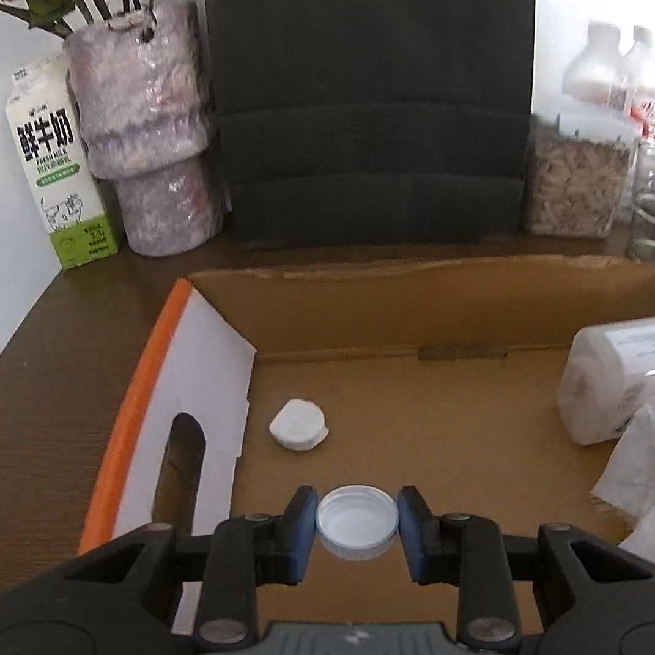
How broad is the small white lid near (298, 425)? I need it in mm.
I'd say 30 millimeters.

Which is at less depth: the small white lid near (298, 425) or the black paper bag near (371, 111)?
Looks like the small white lid.

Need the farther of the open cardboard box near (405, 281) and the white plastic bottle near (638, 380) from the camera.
The open cardboard box, it's more distant.

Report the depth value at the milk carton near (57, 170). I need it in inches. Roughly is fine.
14 inches or so.

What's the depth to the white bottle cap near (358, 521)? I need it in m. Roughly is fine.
0.13 meters or so.

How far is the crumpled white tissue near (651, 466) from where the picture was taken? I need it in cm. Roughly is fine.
The depth is 17 centimeters.

